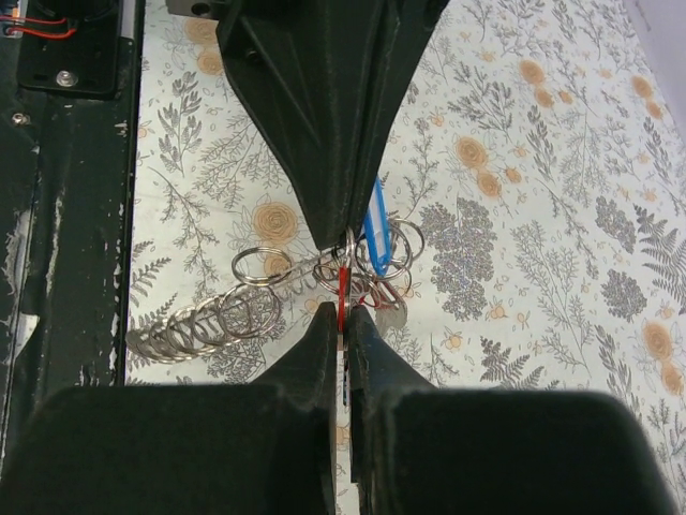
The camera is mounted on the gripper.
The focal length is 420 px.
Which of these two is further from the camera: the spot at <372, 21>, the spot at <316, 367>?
spot at <372, 21>
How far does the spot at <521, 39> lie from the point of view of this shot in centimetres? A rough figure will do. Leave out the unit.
56
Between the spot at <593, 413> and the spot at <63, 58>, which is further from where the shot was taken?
spot at <63, 58>
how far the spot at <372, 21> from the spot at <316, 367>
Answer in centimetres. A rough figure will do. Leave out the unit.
9
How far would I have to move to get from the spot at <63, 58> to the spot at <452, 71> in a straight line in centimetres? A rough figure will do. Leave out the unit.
40
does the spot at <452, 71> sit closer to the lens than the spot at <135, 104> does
no
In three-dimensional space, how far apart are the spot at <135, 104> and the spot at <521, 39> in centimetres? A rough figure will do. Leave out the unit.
49
